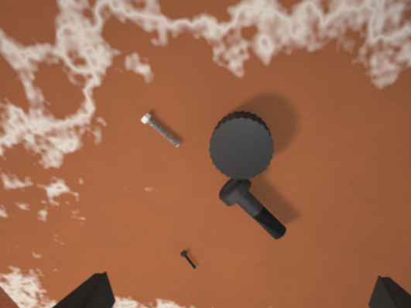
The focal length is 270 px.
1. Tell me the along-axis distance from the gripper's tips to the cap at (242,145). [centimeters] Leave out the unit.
13.2
